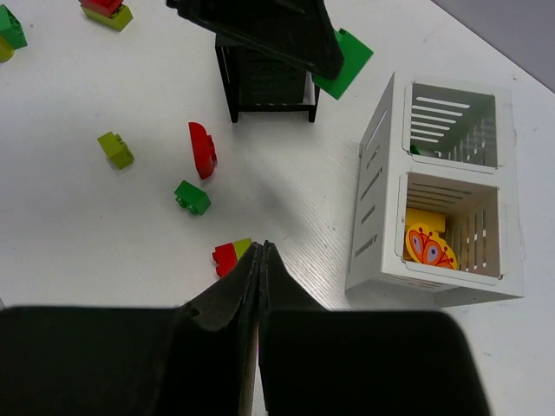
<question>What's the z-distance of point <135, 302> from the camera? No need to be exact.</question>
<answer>369mm.</answer>
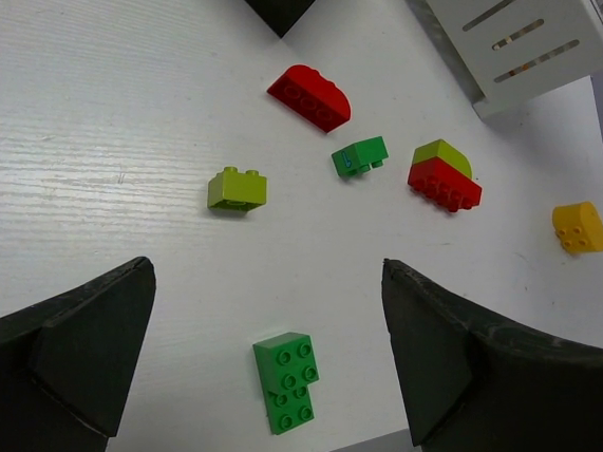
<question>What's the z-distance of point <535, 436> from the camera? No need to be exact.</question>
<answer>64mm.</answer>
